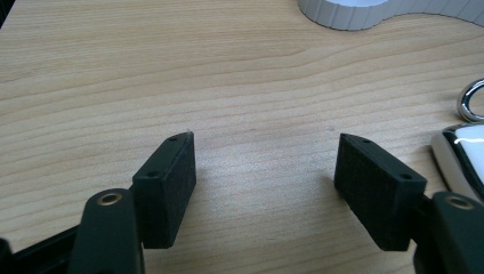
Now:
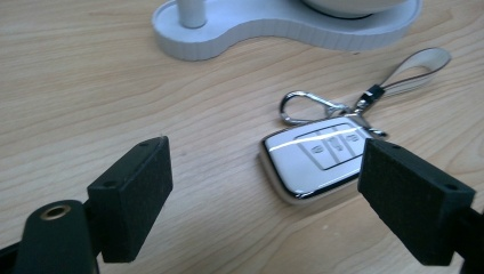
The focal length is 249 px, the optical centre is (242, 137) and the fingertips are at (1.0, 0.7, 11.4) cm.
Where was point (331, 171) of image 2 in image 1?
out of view
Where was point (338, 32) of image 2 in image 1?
out of view
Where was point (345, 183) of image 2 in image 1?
out of view
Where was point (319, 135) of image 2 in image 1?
out of view
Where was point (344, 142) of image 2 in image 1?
out of view
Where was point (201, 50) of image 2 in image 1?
[355, 18]
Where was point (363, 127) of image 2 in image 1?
out of view
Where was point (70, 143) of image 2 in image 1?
[209, 93]
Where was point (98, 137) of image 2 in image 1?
[237, 93]
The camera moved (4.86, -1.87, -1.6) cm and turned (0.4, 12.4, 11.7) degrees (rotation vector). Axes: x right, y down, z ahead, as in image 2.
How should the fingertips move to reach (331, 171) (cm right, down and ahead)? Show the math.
Match in image 1: out of view, so can't triangulate
Estimated depth: about 12.5 cm
Right of the camera = (x - centre x) * depth / focal length = (331 - 242) * 12.5 / 249 = 4.5 cm
Down from the camera = (y - centre y) * depth / focal length = (171 - 137) * 12.5 / 249 = 1.7 cm
From the fingertips = (right, down, depth) - fingertips = (4.5, 1.7, 12.5) - (1.0, 0.7, 11.4) = (3.5, 1.0, 1.1) cm
Between the fingers? maybe
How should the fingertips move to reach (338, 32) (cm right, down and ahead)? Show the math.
Match in image 1: out of view, so can't triangulate
Estimated depth: about 19.0 cm
Right of the camera = (x - centre x) * depth / focal length = (338 - 242) * 19.0 / 249 = 7.3 cm
Down from the camera = (y - centre y) * depth / focal length = (32 - 137) * 19.0 / 249 = -8.0 cm
From the fingertips = (right, down, depth) - fingertips = (7.3, -8.0, 19.0) - (1.0, 0.7, 11.4) = (6.3, -8.7, 7.6) cm
Between the fingers? no
